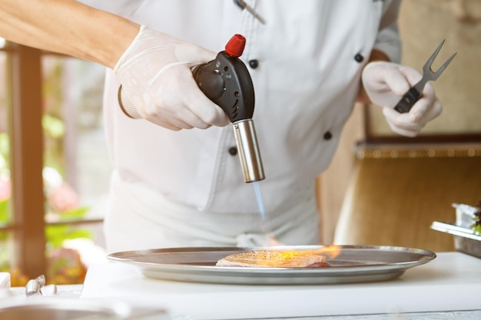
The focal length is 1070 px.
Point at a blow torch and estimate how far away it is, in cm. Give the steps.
Position in the image: (230, 99)
Edges: (209, 62), (264, 177)
Size in pixels = √((264 − 209)² + (177 − 62)²) = 127 px
Actual size ≈ 14.2 cm
Depth = focal length × actual size / size in pixels = 1070 × 14.2 / 127 = 119.6 cm
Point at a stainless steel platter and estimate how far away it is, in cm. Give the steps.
Position in the image: (248, 275)
Edges: (110, 259), (435, 257)
Size in pixels = √((435 − 110)² + (259 − 257)²) = 325 px
Actual size ≈ 35.0 cm
Depth = focal length × actual size / size in pixels = 1070 × 35.0 / 325 = 115.2 cm
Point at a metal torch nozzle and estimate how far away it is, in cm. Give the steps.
Position in the image: (248, 150)
Edges: (242, 120), (255, 180)
Size in pixels = √((255 − 242)² + (180 − 120)²) = 61 px
Actual size ≈ 6.9 cm
Depth = focal length × actual size / size in pixels = 1070 × 6.9 / 61 = 121.0 cm
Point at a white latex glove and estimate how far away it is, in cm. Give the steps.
Position in the image: (167, 82)
Edges: (132, 42), (206, 127)
Size in pixels = √((206 − 132)² + (127 − 42)²) = 113 px
Actual size ≈ 13.9 cm
Depth = focal length × actual size / size in pixels = 1070 × 13.9 / 113 = 131.6 cm
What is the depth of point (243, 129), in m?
1.191
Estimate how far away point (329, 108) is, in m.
1.708
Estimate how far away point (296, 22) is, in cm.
162.8
